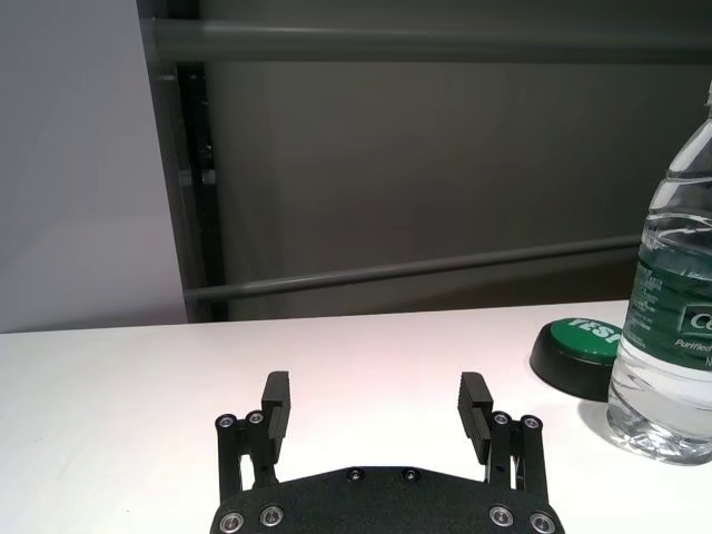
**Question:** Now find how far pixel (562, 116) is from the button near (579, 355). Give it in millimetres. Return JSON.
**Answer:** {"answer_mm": 746}

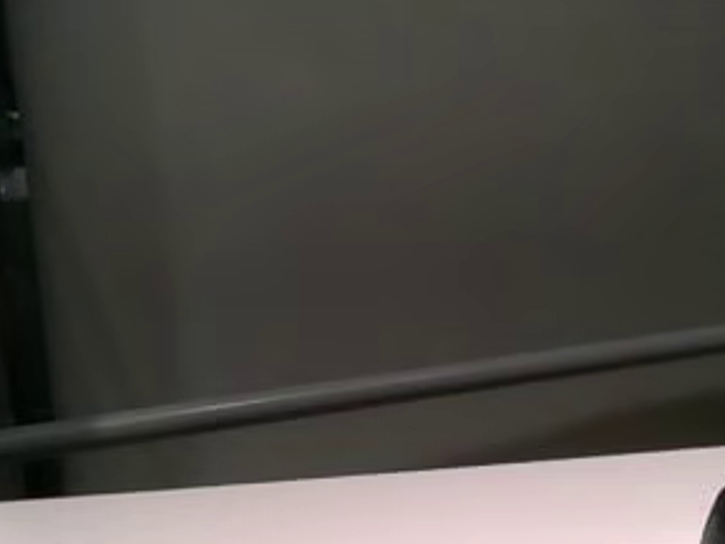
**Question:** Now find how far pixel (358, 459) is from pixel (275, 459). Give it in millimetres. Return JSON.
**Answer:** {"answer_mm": 81}

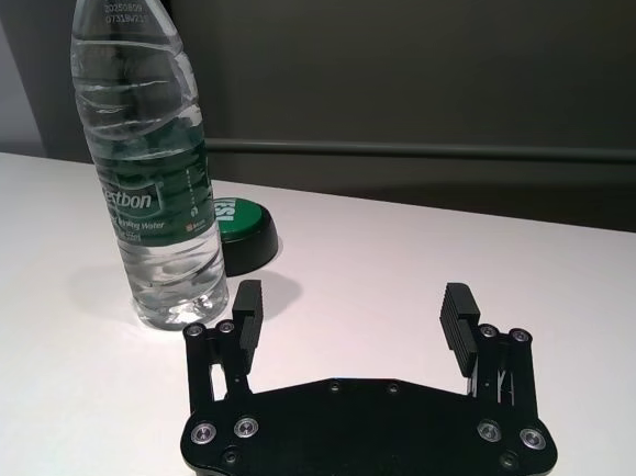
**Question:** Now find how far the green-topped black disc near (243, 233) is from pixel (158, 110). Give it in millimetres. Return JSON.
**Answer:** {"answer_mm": 137}

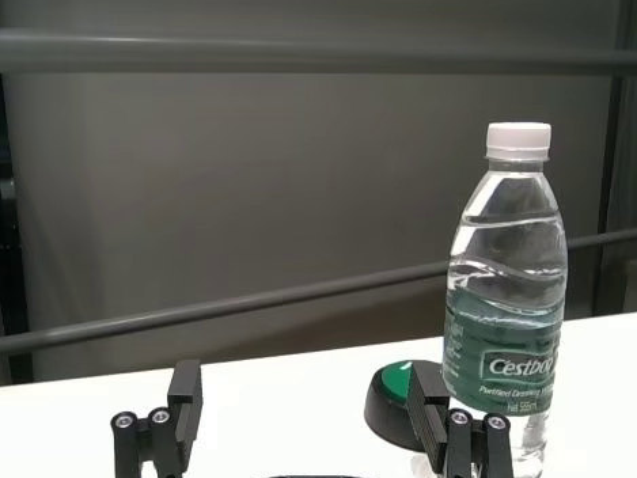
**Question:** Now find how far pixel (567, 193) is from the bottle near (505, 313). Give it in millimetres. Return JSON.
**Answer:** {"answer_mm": 1109}

